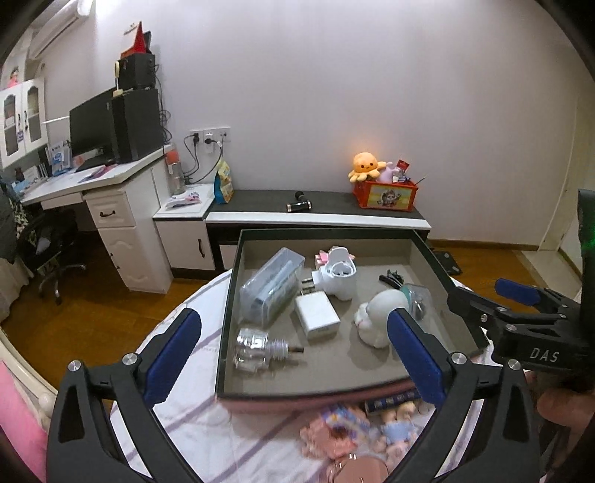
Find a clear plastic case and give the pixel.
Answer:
[271, 286]

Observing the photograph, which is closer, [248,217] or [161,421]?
[161,421]

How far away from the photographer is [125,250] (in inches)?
37.92

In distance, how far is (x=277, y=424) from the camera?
0.168m

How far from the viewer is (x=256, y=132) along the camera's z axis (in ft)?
3.820

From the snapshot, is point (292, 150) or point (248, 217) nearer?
point (248, 217)

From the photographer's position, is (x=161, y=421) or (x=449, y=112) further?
(x=449, y=112)

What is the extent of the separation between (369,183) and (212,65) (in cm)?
108.2

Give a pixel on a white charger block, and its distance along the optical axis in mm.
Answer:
[317, 316], 248 mm

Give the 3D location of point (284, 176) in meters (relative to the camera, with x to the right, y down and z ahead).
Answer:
(-0.046, -0.404, 1.318)

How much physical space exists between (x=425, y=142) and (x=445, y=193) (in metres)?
0.421

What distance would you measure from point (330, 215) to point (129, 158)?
106.8 centimetres

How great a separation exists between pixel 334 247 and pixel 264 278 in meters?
0.145

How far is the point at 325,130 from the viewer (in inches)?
45.52

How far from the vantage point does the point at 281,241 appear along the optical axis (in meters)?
0.340

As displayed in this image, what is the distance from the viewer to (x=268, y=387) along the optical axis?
7.77 inches

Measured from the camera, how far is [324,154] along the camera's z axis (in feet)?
4.062

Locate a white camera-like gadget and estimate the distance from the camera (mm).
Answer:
(340, 274), 278 mm

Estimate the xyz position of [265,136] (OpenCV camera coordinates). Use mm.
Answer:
(-147, -603, 1177)

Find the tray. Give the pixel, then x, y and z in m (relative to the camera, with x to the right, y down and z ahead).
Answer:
(427, 252), at (0.205, 0.012, 0.304)

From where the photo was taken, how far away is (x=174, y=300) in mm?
1149
